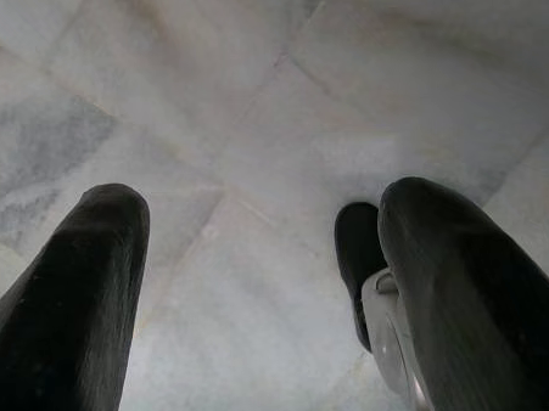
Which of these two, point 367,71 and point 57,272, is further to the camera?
point 367,71

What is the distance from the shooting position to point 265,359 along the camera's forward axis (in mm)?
677

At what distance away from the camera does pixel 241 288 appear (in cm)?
67.3

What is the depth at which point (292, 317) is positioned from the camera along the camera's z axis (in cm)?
67.1

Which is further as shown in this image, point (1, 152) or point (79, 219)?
point (1, 152)

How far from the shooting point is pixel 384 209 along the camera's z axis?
0.11 meters

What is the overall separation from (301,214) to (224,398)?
0.896 ft

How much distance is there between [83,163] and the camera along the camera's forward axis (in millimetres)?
678

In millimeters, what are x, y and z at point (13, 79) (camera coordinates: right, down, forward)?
(-376, -182, 677)

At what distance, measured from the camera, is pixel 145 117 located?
0.67 metres

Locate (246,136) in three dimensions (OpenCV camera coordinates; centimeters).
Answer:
(-3.8, -9.2, 65.9)

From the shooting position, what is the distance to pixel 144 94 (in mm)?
663

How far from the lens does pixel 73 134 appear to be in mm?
675

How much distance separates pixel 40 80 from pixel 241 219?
34.9 centimetres

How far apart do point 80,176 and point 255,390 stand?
0.38 meters

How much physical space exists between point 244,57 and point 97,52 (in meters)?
0.20

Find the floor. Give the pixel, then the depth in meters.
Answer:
[206,49], 0.663 meters

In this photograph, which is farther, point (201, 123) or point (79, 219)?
point (201, 123)
